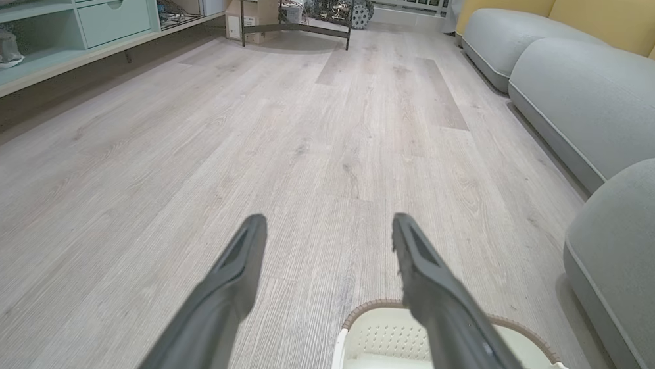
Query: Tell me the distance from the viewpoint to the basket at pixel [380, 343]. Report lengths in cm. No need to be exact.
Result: 49
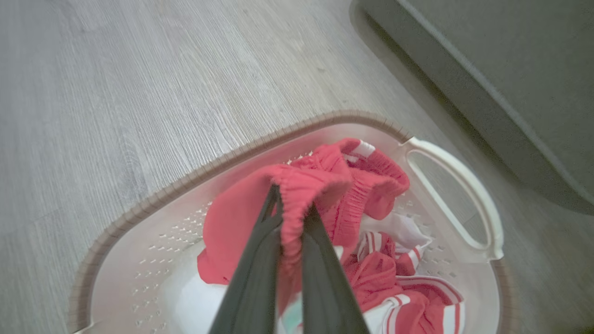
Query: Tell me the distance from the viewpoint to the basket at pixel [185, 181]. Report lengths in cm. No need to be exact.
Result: 18
